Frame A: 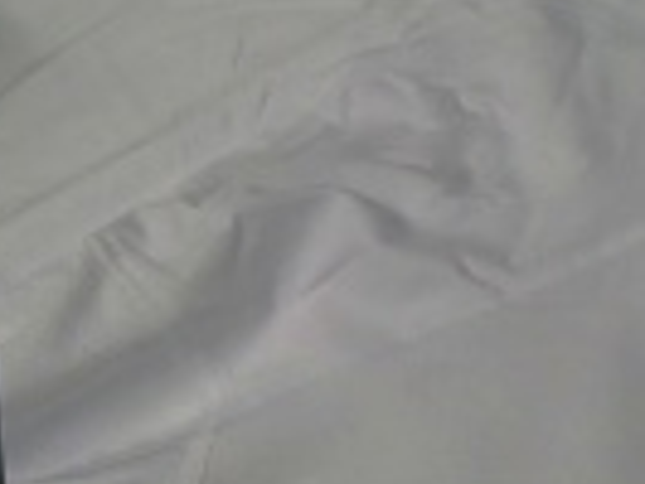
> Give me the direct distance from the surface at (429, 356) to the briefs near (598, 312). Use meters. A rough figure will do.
about 0.04m
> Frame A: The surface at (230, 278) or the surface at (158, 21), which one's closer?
the surface at (230, 278)
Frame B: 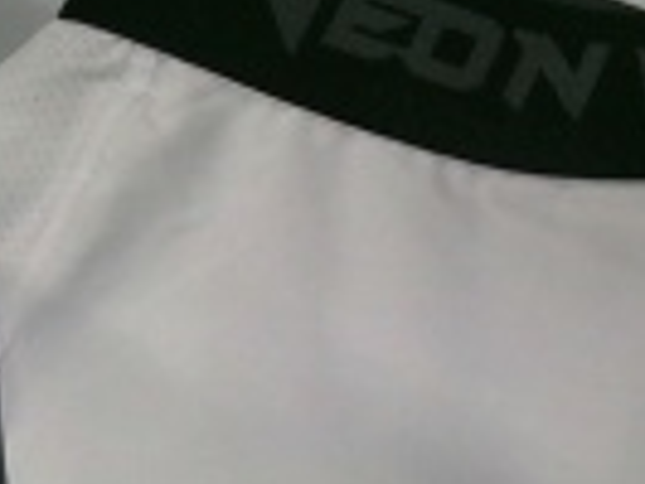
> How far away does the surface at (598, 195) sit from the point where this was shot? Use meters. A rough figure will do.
about 0.17m
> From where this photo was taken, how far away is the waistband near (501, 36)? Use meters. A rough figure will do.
about 0.18m
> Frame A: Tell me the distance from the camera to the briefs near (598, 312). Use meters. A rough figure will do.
about 0.24m
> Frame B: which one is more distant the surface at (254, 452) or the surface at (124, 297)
the surface at (124, 297)
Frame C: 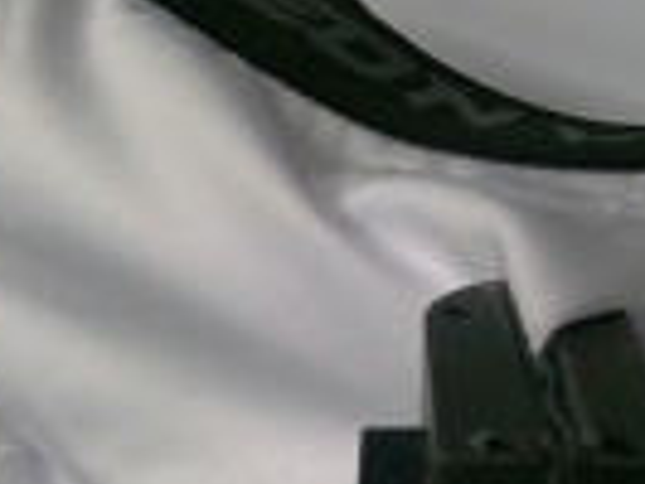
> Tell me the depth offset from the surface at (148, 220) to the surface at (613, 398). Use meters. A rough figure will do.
about -0.06m
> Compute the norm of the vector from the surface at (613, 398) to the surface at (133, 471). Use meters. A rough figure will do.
about 0.09m
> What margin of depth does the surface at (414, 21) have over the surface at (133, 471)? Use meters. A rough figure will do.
about 0.14m
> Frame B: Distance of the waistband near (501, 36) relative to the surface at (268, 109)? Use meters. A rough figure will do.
about 0.04m
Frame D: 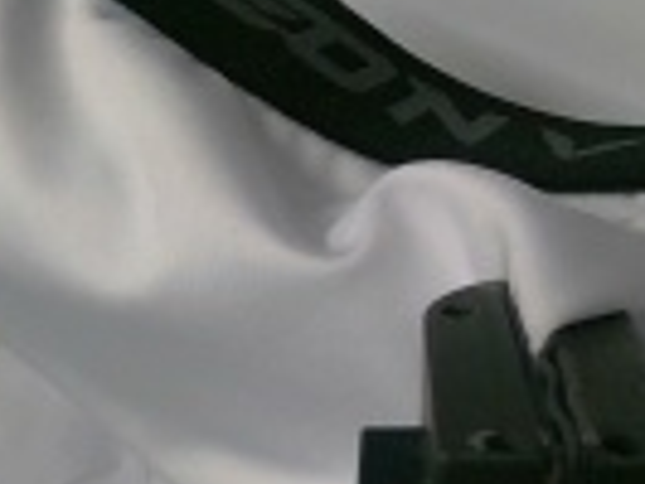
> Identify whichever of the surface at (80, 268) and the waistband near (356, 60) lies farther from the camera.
the waistband near (356, 60)
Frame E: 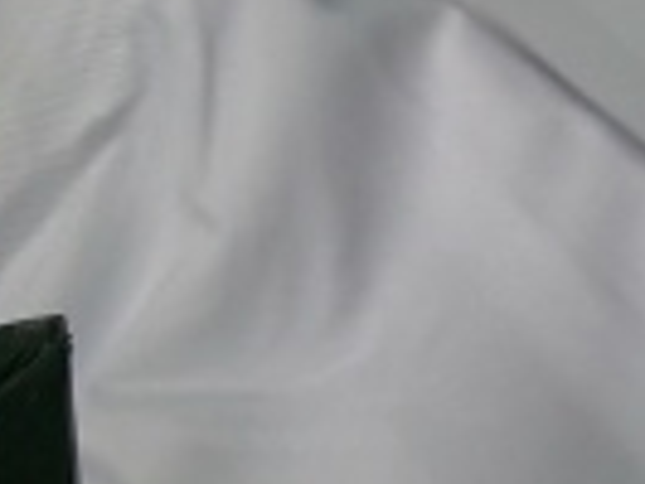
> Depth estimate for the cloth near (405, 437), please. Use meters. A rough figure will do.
about 0.17m
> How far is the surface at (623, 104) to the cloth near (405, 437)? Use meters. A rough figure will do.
about 0.07m
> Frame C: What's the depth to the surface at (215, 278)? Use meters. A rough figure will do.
about 0.13m
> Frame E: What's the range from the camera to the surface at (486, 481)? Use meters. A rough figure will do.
about 0.16m
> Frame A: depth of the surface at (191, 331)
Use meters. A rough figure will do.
about 0.25m
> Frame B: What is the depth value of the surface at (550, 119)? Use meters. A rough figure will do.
about 0.17m
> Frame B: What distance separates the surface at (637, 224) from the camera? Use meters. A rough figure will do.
about 0.16m
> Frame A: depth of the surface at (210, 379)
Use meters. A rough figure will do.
about 0.24m
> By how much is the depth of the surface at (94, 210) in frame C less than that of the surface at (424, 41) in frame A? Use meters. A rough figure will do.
0.18m
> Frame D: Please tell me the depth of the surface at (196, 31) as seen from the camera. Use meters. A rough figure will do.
about 0.16m
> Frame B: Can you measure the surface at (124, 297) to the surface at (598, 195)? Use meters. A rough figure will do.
about 0.09m
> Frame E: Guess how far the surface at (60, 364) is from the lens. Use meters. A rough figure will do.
about 0.09m
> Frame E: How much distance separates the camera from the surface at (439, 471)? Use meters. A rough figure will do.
about 0.16m
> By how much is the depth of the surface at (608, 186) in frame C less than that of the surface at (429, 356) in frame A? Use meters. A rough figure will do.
0.11m
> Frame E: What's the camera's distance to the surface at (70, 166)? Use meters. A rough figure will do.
about 0.21m
